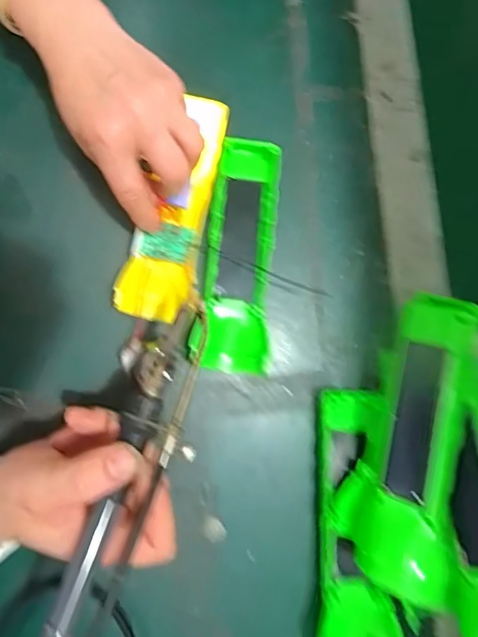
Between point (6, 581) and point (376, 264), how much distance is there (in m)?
0.33

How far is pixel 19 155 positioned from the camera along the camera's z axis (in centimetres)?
35.2

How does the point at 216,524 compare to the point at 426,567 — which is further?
the point at 216,524

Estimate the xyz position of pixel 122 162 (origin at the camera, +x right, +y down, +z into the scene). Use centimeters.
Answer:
(-6.8, -9.1, 28.2)

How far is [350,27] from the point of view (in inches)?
15.46

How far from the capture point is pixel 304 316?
381 millimetres

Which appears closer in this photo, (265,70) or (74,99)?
(74,99)

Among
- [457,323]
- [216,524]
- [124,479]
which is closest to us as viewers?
[124,479]

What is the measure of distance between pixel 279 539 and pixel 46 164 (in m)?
0.31

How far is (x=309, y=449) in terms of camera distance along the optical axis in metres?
0.38

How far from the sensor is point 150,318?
362 millimetres

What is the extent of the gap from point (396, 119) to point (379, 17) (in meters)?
0.09

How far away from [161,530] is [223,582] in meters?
0.12

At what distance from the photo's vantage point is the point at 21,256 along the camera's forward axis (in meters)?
0.36

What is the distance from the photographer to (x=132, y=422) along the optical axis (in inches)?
11.03

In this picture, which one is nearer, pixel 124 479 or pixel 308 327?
pixel 124 479

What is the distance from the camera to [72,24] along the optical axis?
274 millimetres

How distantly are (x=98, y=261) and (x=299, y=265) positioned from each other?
5.77 inches

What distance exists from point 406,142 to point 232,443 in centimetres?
26.1

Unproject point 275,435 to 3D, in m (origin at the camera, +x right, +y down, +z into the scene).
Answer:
(0.022, 0.076, 0.381)

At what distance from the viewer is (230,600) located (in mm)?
379

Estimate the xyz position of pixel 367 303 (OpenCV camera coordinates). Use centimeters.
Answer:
(9.2, -1.5, 39.2)

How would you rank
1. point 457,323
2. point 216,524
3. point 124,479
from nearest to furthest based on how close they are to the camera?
point 124,479, point 457,323, point 216,524
